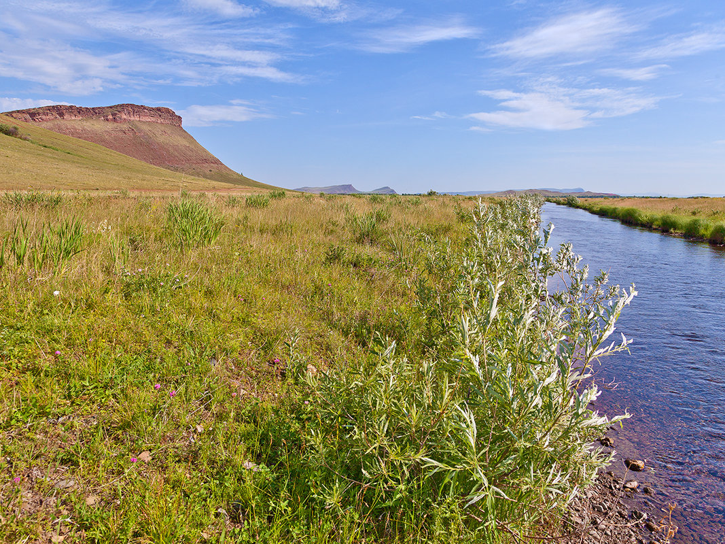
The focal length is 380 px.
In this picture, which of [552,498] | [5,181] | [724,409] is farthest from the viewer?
[5,181]

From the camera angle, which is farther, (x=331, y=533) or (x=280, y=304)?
(x=280, y=304)

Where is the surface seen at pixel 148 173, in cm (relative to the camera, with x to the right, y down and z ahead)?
(-4072, -1879, 7094)

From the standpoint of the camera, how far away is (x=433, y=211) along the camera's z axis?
1748cm

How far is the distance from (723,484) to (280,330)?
4.18 meters

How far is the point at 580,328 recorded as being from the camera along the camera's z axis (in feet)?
7.89

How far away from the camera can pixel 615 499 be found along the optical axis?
9.75 ft

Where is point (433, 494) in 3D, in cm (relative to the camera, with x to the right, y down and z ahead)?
(41, 131, 224)

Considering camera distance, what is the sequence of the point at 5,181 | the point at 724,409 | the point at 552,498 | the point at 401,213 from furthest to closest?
the point at 5,181
the point at 401,213
the point at 724,409
the point at 552,498

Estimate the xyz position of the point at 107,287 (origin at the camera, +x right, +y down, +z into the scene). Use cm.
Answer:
(-288, 18, 419)

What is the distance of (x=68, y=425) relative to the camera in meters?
2.54

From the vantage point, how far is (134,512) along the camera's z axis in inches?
80.4

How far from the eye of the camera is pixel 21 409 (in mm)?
2494

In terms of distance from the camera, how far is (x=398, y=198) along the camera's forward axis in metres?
25.9

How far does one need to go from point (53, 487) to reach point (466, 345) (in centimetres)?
251

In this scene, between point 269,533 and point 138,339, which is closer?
point 269,533

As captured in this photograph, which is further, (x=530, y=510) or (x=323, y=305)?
(x=323, y=305)

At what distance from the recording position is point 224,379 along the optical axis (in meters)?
3.36

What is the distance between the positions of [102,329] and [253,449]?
6.30 feet

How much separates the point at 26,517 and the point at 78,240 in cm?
386

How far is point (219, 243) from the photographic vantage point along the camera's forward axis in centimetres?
707

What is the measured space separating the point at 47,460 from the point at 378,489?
204 cm

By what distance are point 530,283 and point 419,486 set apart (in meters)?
1.75
